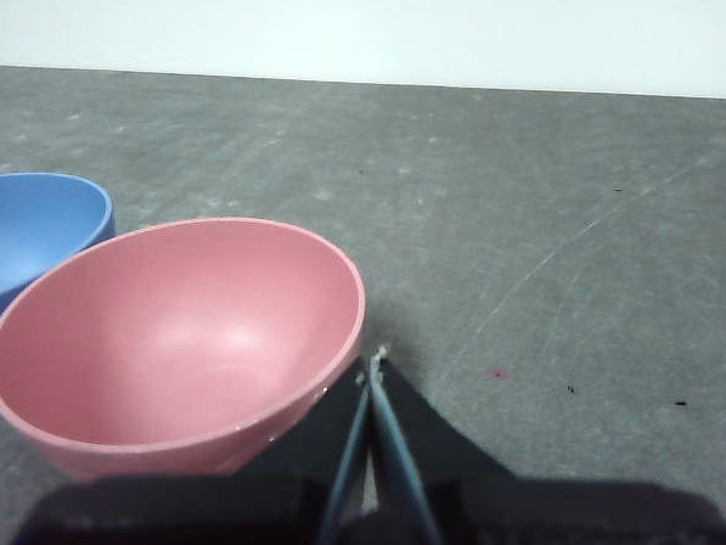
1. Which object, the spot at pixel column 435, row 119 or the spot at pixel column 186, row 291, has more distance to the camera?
The spot at pixel column 435, row 119.
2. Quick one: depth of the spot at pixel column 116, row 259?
27.7 centimeters.
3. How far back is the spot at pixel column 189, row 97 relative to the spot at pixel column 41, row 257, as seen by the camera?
35.6 centimeters.
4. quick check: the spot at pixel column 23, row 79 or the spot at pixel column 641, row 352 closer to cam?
The spot at pixel column 641, row 352.
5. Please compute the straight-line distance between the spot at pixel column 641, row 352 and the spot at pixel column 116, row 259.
28.6 centimeters.
